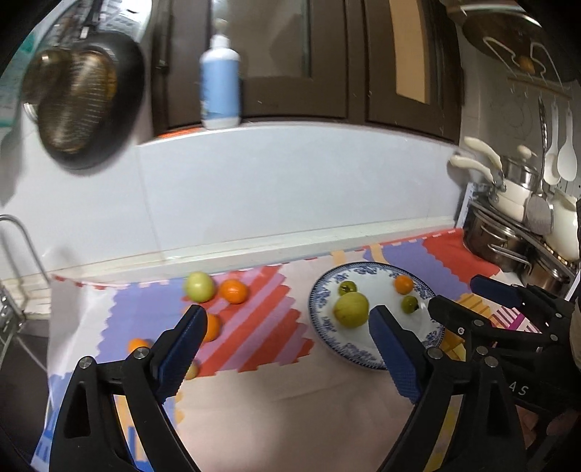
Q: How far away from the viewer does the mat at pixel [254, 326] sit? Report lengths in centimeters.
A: About 29.1 cm from the camera.
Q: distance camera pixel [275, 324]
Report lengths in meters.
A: It's roughly 0.296 m from the lens.
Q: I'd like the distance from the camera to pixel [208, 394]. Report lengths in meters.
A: Around 0.201 m.
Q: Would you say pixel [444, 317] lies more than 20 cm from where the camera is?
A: no
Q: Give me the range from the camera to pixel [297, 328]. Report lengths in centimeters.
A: I'd estimate 29.0 cm.
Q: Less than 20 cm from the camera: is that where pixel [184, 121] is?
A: no
